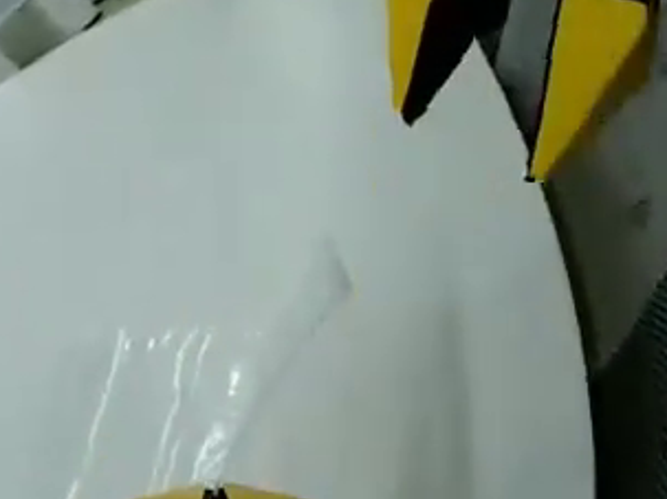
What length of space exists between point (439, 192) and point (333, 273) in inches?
2.90

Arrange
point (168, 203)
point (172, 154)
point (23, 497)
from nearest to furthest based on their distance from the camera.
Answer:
point (23, 497), point (168, 203), point (172, 154)

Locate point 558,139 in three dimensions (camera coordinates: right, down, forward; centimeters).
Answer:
(5.6, -2.6, 10.2)

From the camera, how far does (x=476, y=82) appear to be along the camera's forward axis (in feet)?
0.964

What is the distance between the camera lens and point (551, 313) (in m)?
0.192

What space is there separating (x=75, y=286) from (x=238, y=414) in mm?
179

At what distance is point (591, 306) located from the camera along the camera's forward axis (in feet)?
0.641

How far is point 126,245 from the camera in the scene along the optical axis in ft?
1.020

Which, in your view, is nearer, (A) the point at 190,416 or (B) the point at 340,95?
(A) the point at 190,416

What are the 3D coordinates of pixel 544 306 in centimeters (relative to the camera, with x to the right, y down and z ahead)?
(9.7, 2.4, 19.6)

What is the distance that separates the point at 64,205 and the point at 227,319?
243 millimetres

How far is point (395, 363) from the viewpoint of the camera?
203 mm

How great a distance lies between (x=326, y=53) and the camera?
372mm

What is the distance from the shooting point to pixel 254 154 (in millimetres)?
321

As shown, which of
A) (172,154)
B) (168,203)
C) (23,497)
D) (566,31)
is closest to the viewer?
(566,31)

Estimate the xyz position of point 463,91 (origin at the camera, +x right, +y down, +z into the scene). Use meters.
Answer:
(0.091, -0.103, 0.293)

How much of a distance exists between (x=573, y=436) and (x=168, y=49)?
55.2 cm

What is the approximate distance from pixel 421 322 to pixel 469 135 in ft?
0.405

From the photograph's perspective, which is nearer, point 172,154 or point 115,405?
point 115,405

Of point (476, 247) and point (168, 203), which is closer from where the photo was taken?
point (476, 247)

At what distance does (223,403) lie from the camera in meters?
0.215

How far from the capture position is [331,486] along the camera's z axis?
0.177 meters

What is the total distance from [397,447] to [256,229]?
15.3 cm
